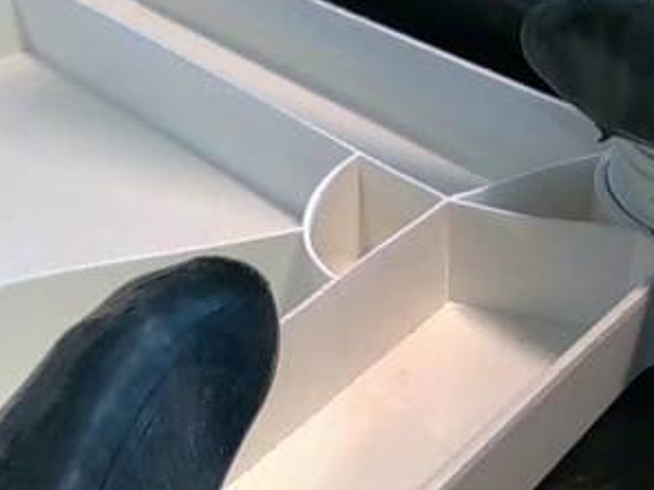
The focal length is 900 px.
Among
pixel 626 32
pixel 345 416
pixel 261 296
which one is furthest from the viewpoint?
pixel 345 416

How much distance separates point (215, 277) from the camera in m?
0.091

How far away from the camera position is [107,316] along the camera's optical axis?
77 millimetres

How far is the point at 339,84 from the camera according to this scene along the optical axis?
0.290 m

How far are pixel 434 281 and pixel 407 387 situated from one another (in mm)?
27

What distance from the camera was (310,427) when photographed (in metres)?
0.193

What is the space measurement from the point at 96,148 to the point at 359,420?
14.4 cm

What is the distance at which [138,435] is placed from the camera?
0.070 m

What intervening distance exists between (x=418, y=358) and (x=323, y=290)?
0.106 ft

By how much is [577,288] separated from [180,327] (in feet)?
0.453

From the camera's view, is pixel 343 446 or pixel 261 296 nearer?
pixel 261 296

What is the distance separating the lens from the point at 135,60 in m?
0.297

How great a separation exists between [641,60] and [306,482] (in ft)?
0.342

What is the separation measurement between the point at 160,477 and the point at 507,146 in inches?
7.34

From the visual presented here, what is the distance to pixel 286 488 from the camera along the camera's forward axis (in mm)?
182

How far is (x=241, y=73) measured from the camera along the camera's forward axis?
31.2 cm

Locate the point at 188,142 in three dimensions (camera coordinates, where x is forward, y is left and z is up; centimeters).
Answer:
(28.6, 4.2, 3.2)

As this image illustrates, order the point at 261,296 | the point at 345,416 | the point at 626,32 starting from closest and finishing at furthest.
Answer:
the point at 261,296 → the point at 626,32 → the point at 345,416

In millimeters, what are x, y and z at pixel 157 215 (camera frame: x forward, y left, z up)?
(265, 47, 9)

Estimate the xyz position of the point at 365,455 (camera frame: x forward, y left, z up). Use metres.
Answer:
(0.186, -0.008, -0.043)

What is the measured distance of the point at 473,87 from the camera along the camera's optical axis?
24.6 cm

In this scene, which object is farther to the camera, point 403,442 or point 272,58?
point 272,58

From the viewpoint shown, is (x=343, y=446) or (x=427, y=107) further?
(x=427, y=107)
